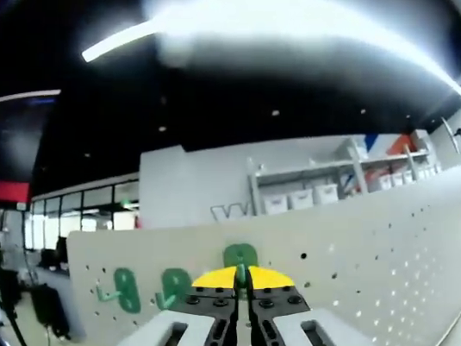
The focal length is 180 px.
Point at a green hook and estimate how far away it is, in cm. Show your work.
Pixel: (240, 258)
Edges: (223, 255), (257, 255)
Span in the image = 257 - 223 = 34 px
Physical span ≈ 2.4 cm
Distance from the camera = focal length × physical span / span in the image = 180 × 2.4 / 34 = 12.7 cm
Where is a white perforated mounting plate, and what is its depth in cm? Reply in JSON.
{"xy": [375, 255], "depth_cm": 12.8}
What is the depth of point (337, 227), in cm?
13.8
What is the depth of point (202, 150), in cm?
286.3
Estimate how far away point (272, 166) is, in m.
2.82
